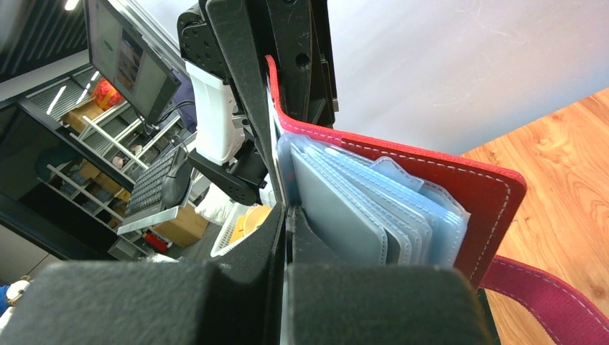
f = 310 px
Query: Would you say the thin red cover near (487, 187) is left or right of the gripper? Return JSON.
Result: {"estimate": "right"}
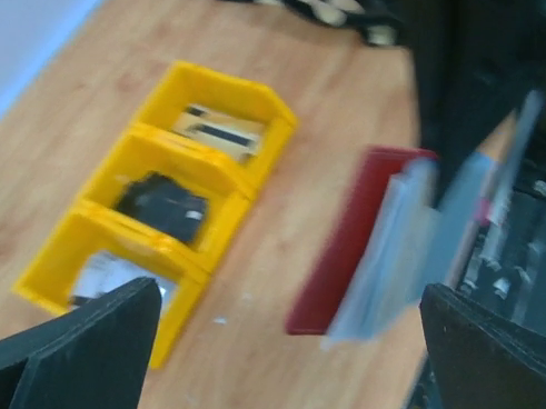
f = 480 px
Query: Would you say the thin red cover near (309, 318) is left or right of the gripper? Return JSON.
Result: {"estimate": "right"}
